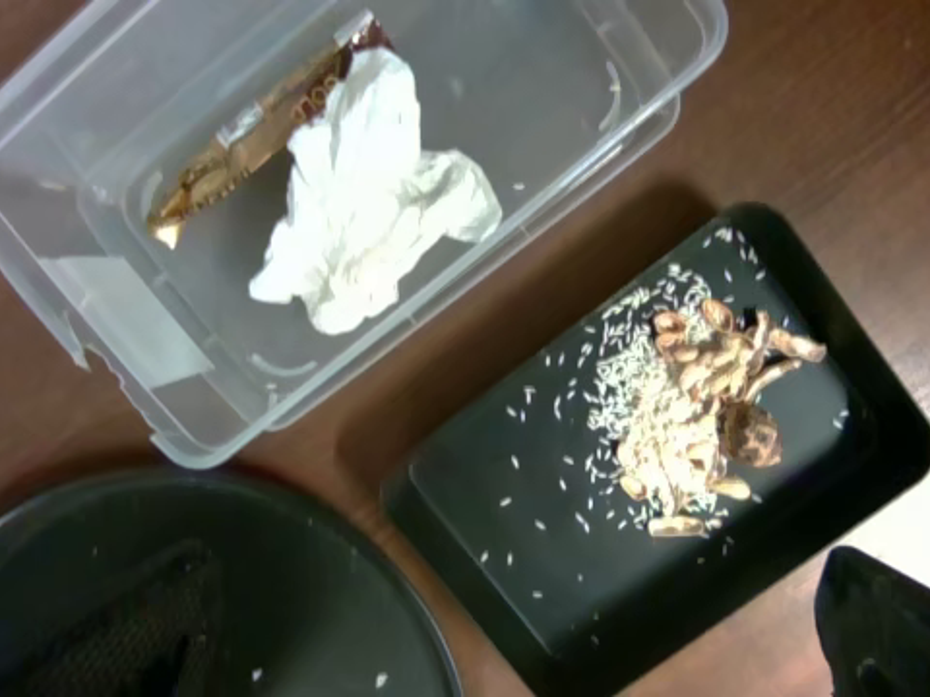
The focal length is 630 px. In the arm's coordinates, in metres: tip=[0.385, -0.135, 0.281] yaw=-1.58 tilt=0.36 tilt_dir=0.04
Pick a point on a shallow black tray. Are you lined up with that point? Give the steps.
Shallow black tray: pixel (638, 591)
Spot straight below the gripper: (523, 371)
Error right in the image ≈ 0.072 m
Error up in the image ≈ -0.137 m
Image right, in the arm's axes = (cos(yaw), sin(yaw)) = (cos(-1.58), sin(-1.58)) = (-0.009, -1.000)
Image up, in the arm's axes = (-sin(yaw), cos(yaw)) = (1.000, -0.009)
Move = error right · image right + error up · image up = 0.072 · (-0.009, -1.000) + (-0.137) · (1.000, -0.009) = (-0.138, -0.071) m
Goal = tip + move = (0.385, -0.135) + (-0.138, -0.071) = (0.247, -0.206) m
Distance to move = √((-0.138)² + (-0.071)²) = 0.155 m
Lined up (within 0.02 m)? 0.155 ≥ 0.02, so no
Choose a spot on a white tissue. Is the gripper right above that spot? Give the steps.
White tissue: pixel (384, 196)
Spot straight below the gripper: (523, 371)
Error right in the image ≈ -0.075 m
Error up in the image ≈ 0.096 m
Image right, in the arm's axes = (cos(yaw), sin(yaw)) = (cos(-1.58), sin(-1.58)) = (-0.009, -1.000)
Image up, in the arm's axes = (-sin(yaw), cos(yaw)) = (1.000, -0.009)
Move = error right · image right + error up · image up = -0.075 · (-0.009, -1.000) + 0.096 · (1.000, -0.009) = (0.097, 0.074) m
Goal = tip + move = (0.385, -0.135) + (0.097, 0.074) = (0.482, -0.061) m
Distance to move = √(0.097² + 0.074²) = 0.122 m
Lined up (within 0.02 m)? 0.122 ≥ 0.02, so no
